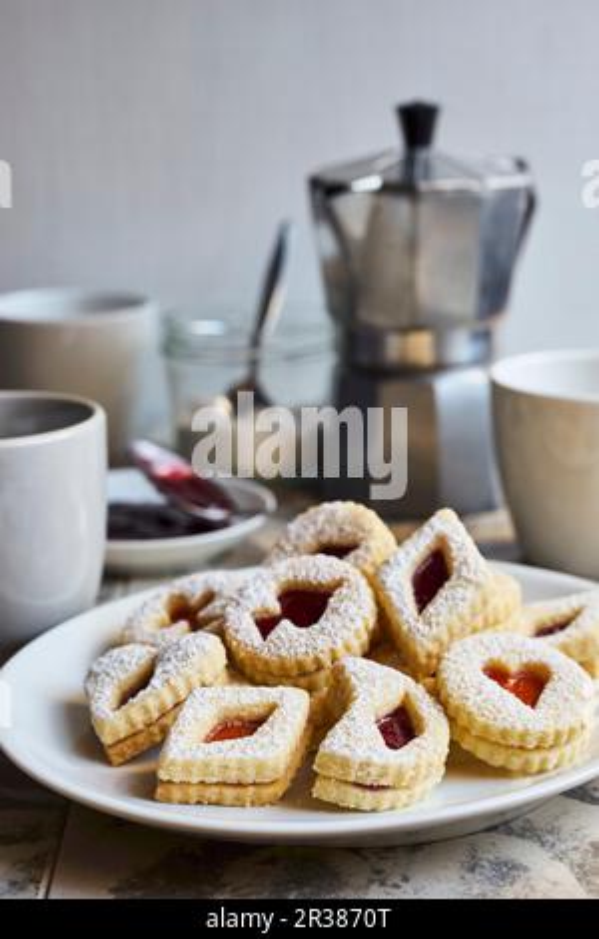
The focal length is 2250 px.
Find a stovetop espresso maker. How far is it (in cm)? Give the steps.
Location: (422, 302)
Endpoints: (414, 102), (430, 510)
Size in the image = √((430 - 414)² + (510 - 102)²) = 408 px
Actual size ≈ 18.3 cm
Depth = focal length × actual size / size in the image = 2250 × 18.3 / 408 = 100.9 cm
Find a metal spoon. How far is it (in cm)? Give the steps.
Location: (266, 316)
Endpoints: (236, 412), (288, 222)
Size in the image = √((288 - 236)² + (412 - 222)²) = 197 px
Actual size ≈ 9.6 cm
Depth = focal length × actual size / size in the image = 2250 × 9.6 / 197 = 109.6 cm
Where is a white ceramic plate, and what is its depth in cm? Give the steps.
Location: (180, 546)
Endpoints: (108, 542), (274, 508)
Size in the image = √((274 - 108)² + (542 - 508)²) = 169 px
Actual size ≈ 7.1 cm
Depth = focal length × actual size / size in the image = 2250 × 7.1 / 169 = 94.5 cm
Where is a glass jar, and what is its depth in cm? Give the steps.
Location: (230, 364)
Endpoints: (166, 372), (332, 354)
Size in the image = √((332 - 166)² + (372 - 354)²) = 167 px
Actual size ≈ 7.9 cm
Depth = focal length × actual size / size in the image = 2250 × 7.9 / 167 = 106.4 cm
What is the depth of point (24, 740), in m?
0.77
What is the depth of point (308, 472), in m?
1.05
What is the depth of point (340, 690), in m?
0.77
